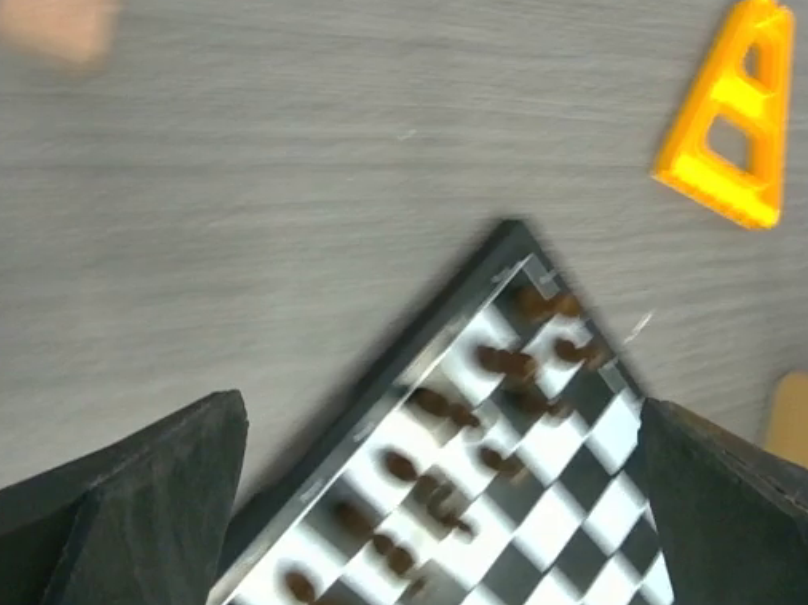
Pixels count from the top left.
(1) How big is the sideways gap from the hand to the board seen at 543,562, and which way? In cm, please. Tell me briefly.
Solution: Maybe 5.0 centimeters right.
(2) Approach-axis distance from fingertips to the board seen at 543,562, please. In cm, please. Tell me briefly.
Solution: That'd be 5.0 centimeters.
